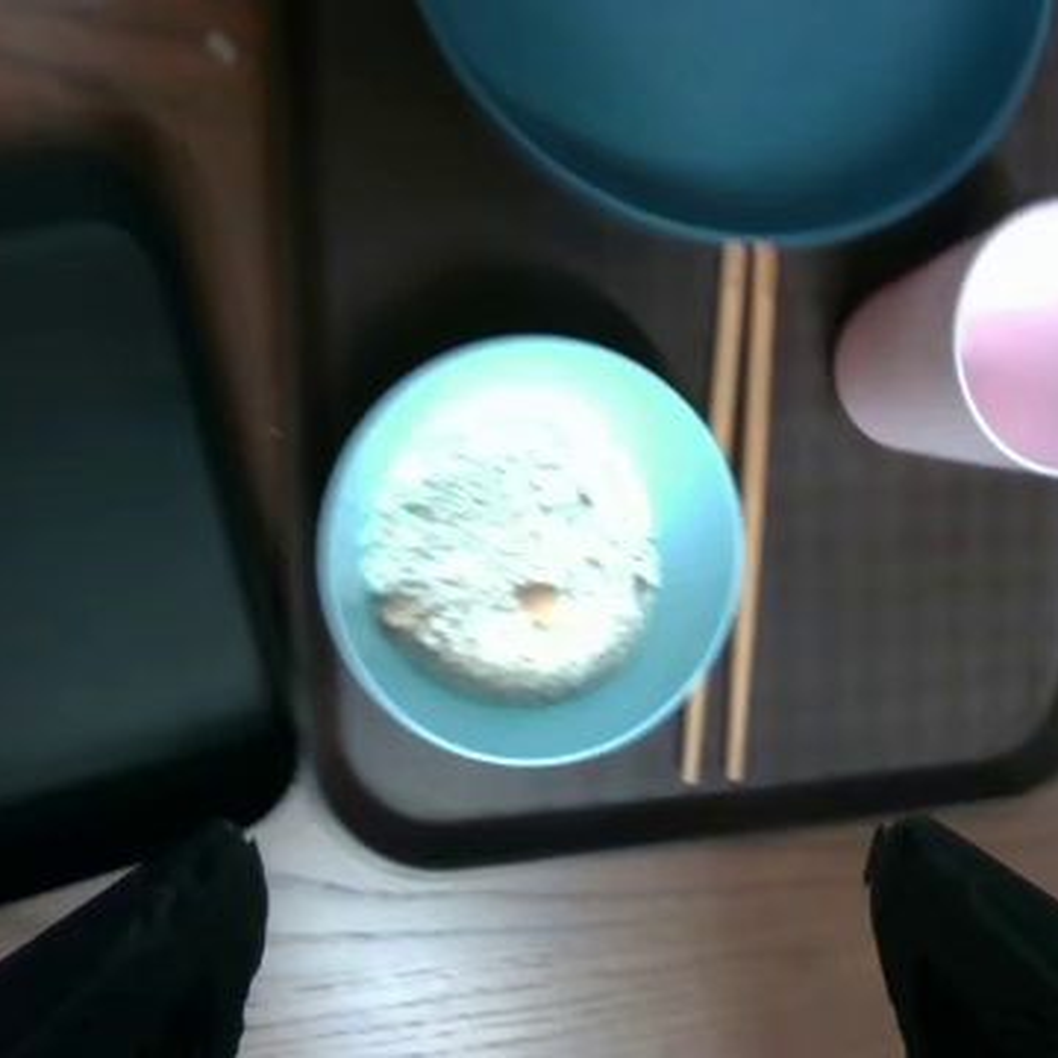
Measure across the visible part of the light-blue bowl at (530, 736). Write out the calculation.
Real size ≈ 12.3 cm
Opposite edges: (530, 336), (530, 765)
Apparent size = 765 - 336 = 429 px
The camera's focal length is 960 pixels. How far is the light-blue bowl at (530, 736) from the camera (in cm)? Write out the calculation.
Depth = focal length * real size / apparent size = 960 * 12.3 / 429 = 27.5 cm
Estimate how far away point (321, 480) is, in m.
0.30
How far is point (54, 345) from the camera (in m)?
0.28
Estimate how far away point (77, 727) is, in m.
0.29
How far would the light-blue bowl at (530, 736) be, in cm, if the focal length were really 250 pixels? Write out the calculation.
Depth = focal length * real size / apparent size = 250 * 12.3 / 429 = 7.2 cm
